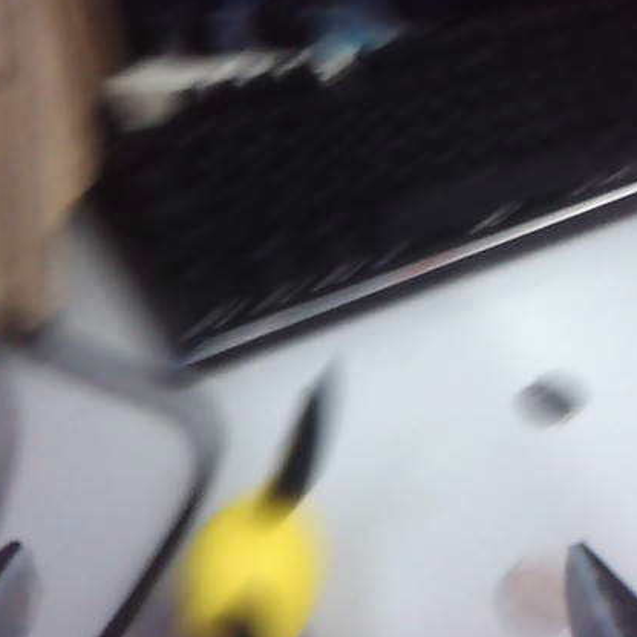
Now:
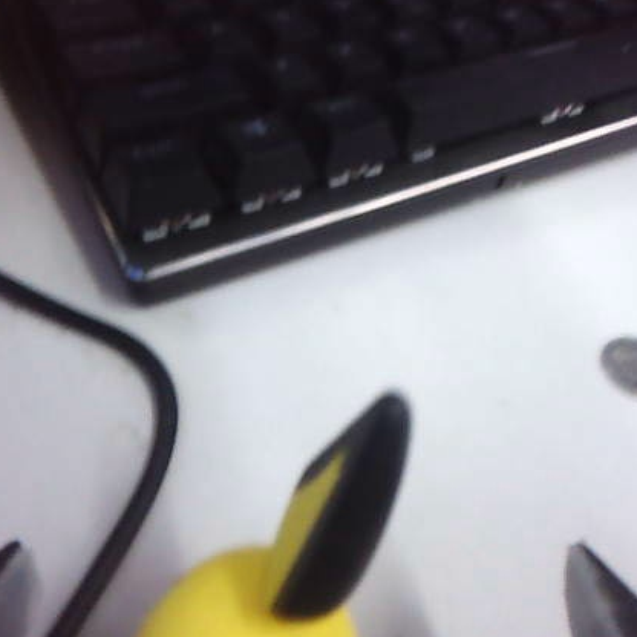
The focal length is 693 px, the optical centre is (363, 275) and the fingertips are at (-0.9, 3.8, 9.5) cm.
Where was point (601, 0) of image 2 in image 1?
[512, 140]
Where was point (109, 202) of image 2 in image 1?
[164, 312]
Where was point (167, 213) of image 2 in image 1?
[204, 316]
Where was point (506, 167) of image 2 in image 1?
[446, 265]
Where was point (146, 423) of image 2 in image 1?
[190, 464]
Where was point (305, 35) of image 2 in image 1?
[296, 188]
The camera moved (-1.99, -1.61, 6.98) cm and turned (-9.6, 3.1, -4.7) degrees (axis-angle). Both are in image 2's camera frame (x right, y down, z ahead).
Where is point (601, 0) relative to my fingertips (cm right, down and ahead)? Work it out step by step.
Match in image 1: (512, 140)
Lens distortion: small
With the camera's turn undone = (512, 140) rotated by (9.6, -3.1, 4.7) degrees = (495, 28)
Disparity in x = 495 - 601 = -106 px
Pixels from centre = 495 - 363 = 132 px
Depth = (focal length · move right - pixels from centre · move ahead) / disparity = (693 · (-1.99) - 132 · 6.98) / (-106) = (-1379.07 - 921.36) / (-106) = -2300.43 / (-106) = 21.7 cm
Right of the camera = (x - centre x) · depth / focal length = (601 - 363) · 21.7 / 693 = 7.5 cm
Down from the camera = (y - centre y) · depth / focal length = (0 - 275) · 21.7 / 693 = -8.6 cm
Offset = (right, down, depth) - fingertips = (7.5, -8.6, 21.7) - (-0.9, 3.8, 9.5) = (8.4, -12.4, 12.2) cm
Between the fingers? no
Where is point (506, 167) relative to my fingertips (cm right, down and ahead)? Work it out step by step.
Match in image 1: (446, 265)
Lens distortion: small
With the camera's turn undone = (446, 265) rotated by (9.6, -3.1, 4.7) degrees = (414, 153)
Disparity in x = 414 - 506 = -92 px
Pixels from centre = 414 - 363 = 51 px
Depth = (focal length · move right - pixels from centre · move ahead) / disparity = (693 · (-1.99) - 51 · 6.98) / (-92) = (-1379.07 - 355.98) / (-92) = -1735.05 / (-92) = 18.9 cm
Right of the camera = (x - centre x) · depth / focal length = (506 - 363) · 18.9 / 693 = 3.9 cm
Down from the camera = (y - centre y) · depth / focal length = (167 - 275) · 18.9 / 693 = -2.9 cm
Offset = (right, down, depth) - fingertips = (3.9, -2.9, 18.9) - (-0.9, 3.8, 9.5) = (4.8, -6.7, 9.4) cm
Between the fingers? no
